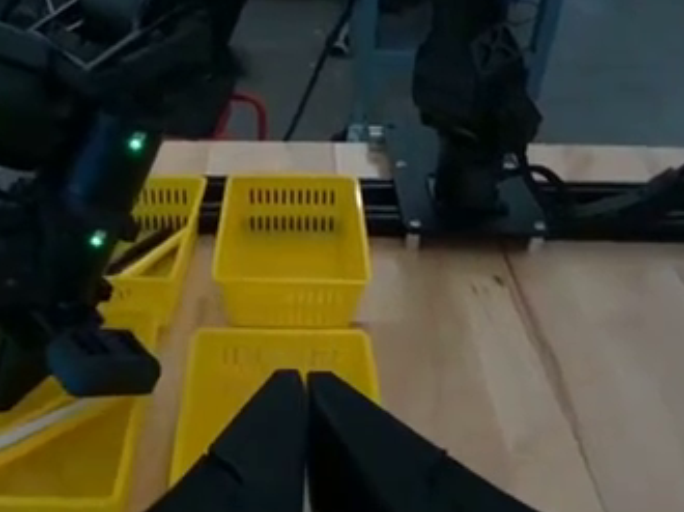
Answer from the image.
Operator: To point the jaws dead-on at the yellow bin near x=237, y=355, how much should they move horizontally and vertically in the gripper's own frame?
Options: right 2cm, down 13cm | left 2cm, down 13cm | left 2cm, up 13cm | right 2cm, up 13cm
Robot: left 2cm, down 13cm
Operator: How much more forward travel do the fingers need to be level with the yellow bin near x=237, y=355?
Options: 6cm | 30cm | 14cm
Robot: 30cm
